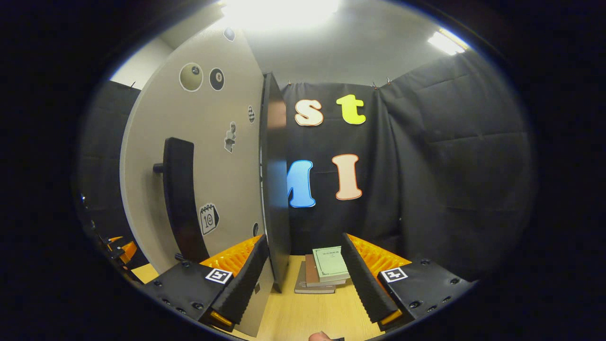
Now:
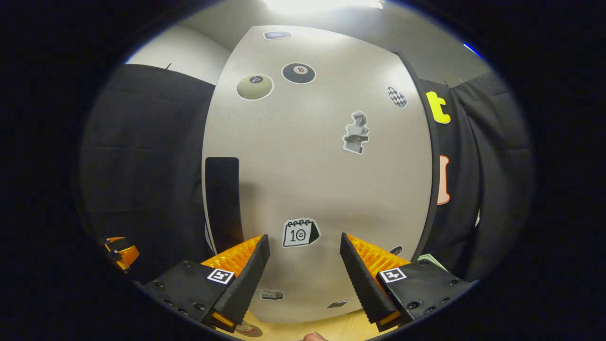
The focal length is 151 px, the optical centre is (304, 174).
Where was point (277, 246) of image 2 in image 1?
[201, 232]
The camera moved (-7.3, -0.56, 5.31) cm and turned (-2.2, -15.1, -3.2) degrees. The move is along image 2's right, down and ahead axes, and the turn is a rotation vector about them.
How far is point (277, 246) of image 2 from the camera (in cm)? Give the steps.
In image 1: (201, 232)
Lens distortion: too large to triangulate
Depth by eye ≈ 15.0 cm
